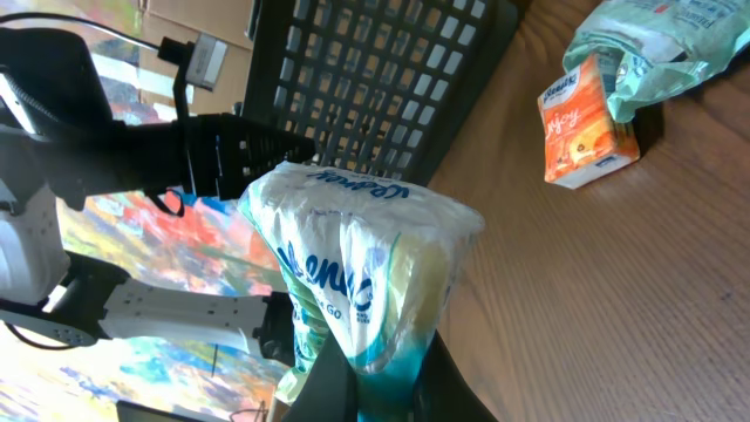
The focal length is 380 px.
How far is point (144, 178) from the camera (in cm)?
31.3
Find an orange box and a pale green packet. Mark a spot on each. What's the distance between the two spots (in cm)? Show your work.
Orange box: pixel (590, 142), depth ≈ 22.6 cm
Pale green packet: pixel (677, 39), depth ≈ 18.1 cm
Offset across the image ≈ 4.5 cm
Depth offset = 22.6 − 18.1 = 4.5 cm
Straight-line distance = √(offset across the image² + depth offset²) = √(4.5² + 4.5²) = 6.4 cm
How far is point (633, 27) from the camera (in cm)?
20.8
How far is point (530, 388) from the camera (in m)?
0.251
